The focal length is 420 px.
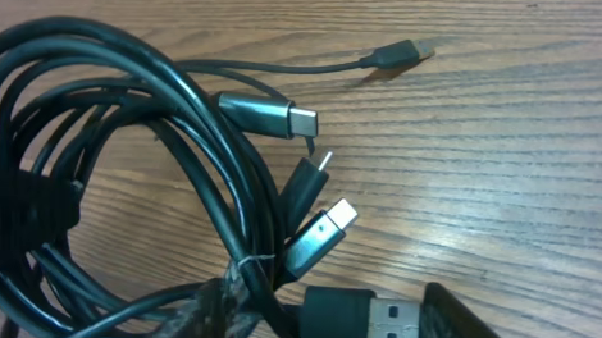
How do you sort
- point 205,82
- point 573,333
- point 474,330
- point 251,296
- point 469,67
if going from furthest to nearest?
point 205,82
point 469,67
point 573,333
point 251,296
point 474,330

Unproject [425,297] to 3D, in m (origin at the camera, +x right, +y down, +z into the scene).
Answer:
(0.027, 0.028, 0.090)

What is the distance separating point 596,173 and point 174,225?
0.846 feet

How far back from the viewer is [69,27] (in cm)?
12.5

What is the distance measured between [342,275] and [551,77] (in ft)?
0.542

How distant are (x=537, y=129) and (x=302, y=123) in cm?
15.5

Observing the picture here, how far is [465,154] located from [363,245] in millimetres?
79

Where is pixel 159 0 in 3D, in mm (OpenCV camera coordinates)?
(-119, -143, 354)

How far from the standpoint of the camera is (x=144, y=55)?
0.396 ft

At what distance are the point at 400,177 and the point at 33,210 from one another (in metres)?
0.177

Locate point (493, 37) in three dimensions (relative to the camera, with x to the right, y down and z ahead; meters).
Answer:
(0.118, -0.080, 0.241)

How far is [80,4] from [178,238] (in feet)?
0.835

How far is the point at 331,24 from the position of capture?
0.286 metres

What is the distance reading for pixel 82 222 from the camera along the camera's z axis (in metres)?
0.324

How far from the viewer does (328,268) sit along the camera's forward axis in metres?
0.246

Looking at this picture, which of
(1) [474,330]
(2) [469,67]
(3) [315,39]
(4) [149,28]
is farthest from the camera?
(4) [149,28]

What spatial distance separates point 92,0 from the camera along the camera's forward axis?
38.6 cm

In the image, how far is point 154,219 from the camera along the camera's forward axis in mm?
300

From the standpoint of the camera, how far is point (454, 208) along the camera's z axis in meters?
0.228

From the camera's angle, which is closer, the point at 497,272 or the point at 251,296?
the point at 251,296

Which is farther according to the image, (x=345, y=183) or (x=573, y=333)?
(x=345, y=183)

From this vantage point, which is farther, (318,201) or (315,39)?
(315,39)

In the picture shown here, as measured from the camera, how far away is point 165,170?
30.7cm
